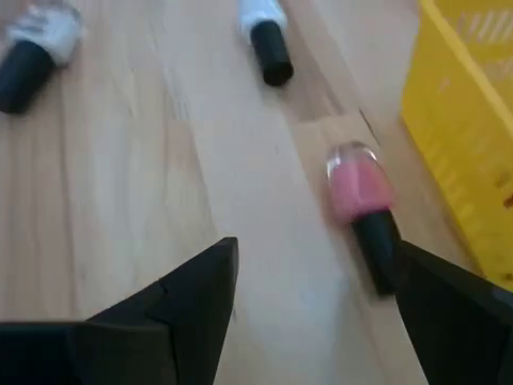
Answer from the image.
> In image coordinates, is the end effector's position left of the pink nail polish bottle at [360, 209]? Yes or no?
Yes
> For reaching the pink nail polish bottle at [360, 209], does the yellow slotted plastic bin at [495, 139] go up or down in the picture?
Down
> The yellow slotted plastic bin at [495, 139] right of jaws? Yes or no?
Yes
